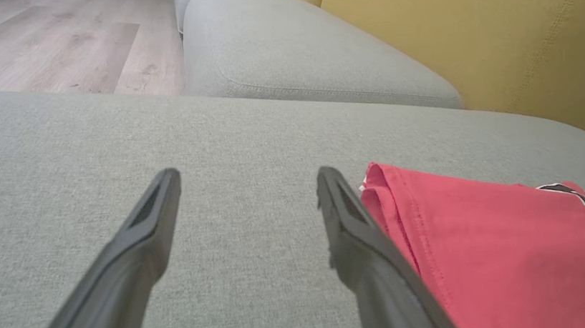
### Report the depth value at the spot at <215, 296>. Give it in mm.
197

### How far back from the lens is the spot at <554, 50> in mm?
704

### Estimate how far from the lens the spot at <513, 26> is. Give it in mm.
740

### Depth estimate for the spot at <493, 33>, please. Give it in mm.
781

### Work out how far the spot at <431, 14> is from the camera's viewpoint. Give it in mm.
954

